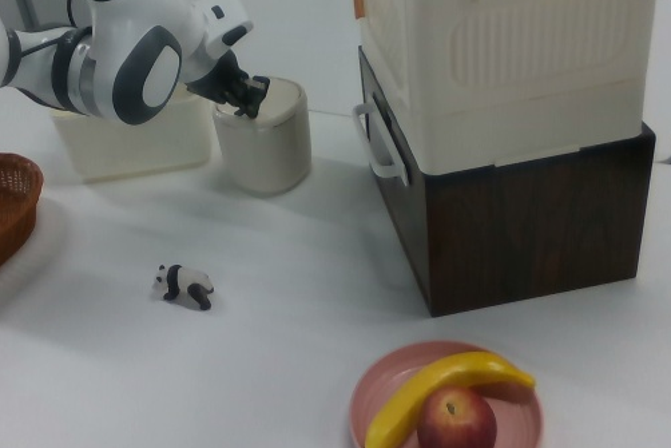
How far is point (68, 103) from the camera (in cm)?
90.7
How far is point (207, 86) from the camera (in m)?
1.02
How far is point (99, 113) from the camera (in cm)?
89.0
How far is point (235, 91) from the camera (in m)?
1.08
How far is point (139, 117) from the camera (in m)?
0.89
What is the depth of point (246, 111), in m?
1.15
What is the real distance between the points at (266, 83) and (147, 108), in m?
0.23
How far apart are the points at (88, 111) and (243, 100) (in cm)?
26.9
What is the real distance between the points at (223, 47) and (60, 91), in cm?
20.3
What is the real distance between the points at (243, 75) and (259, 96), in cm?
3.5
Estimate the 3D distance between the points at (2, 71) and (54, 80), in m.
0.19
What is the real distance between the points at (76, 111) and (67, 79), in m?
0.04
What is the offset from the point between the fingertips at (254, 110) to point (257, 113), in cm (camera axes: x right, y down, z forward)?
0.5, 0.5, -1.6
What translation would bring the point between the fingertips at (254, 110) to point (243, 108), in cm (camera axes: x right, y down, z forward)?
-1.4, 0.0, -3.1
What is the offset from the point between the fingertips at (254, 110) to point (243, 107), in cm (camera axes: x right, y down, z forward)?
-1.3, -0.1, -4.1
